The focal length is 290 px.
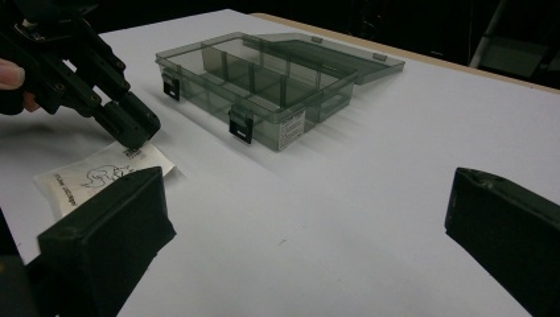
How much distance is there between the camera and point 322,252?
0.182 meters

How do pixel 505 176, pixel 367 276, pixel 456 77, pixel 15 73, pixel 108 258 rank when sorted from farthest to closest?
pixel 456 77 > pixel 505 176 > pixel 15 73 > pixel 367 276 > pixel 108 258

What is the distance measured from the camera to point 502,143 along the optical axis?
274mm

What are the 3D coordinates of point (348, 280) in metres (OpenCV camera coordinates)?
(0.040, 0.072, 0.168)

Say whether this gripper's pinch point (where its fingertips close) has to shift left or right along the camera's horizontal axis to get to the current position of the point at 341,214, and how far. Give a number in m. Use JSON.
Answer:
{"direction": "right", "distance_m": 0.036}

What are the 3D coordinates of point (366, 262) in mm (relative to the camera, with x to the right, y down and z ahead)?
(54, 65, 178)

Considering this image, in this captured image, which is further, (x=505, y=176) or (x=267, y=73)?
(x=267, y=73)

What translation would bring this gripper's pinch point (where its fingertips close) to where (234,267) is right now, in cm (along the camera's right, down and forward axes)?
(-3.6, 6.0, 6.1)

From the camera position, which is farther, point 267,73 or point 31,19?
point 267,73

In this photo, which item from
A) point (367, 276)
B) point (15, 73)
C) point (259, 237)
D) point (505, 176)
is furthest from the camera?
point (505, 176)

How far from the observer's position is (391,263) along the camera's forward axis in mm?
177

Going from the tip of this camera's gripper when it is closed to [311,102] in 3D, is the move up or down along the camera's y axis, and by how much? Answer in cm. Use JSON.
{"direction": "up", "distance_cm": 5.6}

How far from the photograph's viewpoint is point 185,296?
0.160 m

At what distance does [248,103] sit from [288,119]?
0.037 m

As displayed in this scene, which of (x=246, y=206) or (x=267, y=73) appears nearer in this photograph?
(x=246, y=206)

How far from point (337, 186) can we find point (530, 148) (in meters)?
0.198

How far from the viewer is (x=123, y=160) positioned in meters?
0.248

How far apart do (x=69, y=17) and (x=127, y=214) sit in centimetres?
22.8

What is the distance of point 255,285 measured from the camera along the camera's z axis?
0.165m

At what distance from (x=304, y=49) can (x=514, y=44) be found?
1373mm

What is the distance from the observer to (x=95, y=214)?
6.1 centimetres

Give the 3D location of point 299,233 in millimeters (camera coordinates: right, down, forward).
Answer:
(13, 51, 194)

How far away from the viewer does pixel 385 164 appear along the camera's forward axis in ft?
0.817

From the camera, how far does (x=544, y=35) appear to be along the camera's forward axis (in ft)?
4.086

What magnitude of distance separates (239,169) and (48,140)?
0.188 meters

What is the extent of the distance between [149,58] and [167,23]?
195 millimetres

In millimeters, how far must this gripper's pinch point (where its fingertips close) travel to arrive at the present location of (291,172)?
127
